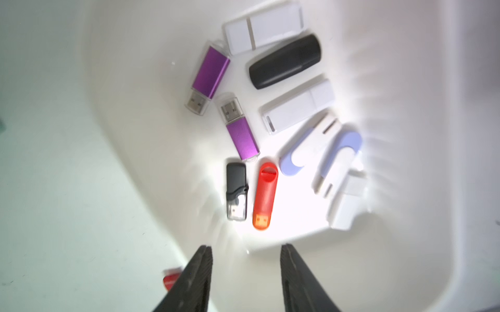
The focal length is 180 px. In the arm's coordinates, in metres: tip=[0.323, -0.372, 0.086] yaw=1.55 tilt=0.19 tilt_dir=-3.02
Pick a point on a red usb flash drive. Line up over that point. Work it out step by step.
Red usb flash drive: pixel (268, 172)
Going straight down, the gripper lands at: (250, 187)
Offset right in the image ≈ 0.016 m
Offset up in the image ≈ 0.016 m
Image right, in the arm's axes = (cos(yaw), sin(yaw)) = (cos(1.55), sin(1.55)) = (0.021, 1.000)
Image up, in the arm's axes = (-sin(yaw), cos(yaw)) = (-1.000, 0.021)
Move = offset right × image right + offset up × image up = 0.016 × (0.021, 1.000) + 0.016 × (-1.000, 0.021) = (-0.016, 0.016) m
New position = tip + move = (0.323, -0.372) + (-0.016, 0.016) = (0.307, -0.356) m
Distance to move = √((-0.016)² + 0.016²) = 0.023 m
Lined up already (within 0.02 m)? 0.023 ≥ 0.02, so no
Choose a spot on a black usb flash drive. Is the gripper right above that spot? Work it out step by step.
Black usb flash drive: pixel (299, 54)
Going straight down, the gripper lands at: (250, 187)
Offset right in the image ≈ 0.035 m
Offset up in the image ≈ 0.104 m
Image right, in the arm's axes = (cos(yaw), sin(yaw)) = (cos(1.55), sin(1.55)) = (0.021, 1.000)
Image up, in the arm's axes = (-sin(yaw), cos(yaw)) = (-1.000, 0.021)
Move = offset right × image right + offset up × image up = 0.035 × (0.021, 1.000) + 0.104 × (-1.000, 0.021) = (-0.103, 0.037) m
New position = tip + move = (0.323, -0.372) + (-0.103, 0.037) = (0.220, -0.335) m
Distance to move = √((-0.103)² + 0.037²) = 0.109 m
Lined up (within 0.02 m)? 0.109 ≥ 0.02, so no
